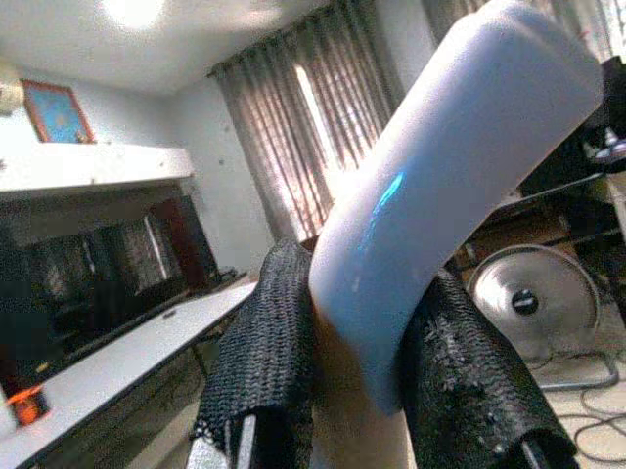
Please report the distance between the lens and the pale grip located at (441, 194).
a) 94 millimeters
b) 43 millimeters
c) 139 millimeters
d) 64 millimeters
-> d
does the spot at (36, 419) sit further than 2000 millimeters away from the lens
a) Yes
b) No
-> b
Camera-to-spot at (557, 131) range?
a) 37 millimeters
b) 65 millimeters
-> b
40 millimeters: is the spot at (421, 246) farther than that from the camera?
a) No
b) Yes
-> b
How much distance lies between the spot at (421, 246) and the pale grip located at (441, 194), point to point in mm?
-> 9 millimeters
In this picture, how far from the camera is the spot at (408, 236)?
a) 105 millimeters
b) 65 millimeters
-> b
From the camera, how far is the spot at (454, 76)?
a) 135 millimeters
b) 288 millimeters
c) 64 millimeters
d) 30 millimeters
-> c
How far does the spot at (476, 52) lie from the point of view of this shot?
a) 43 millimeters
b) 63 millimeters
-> b
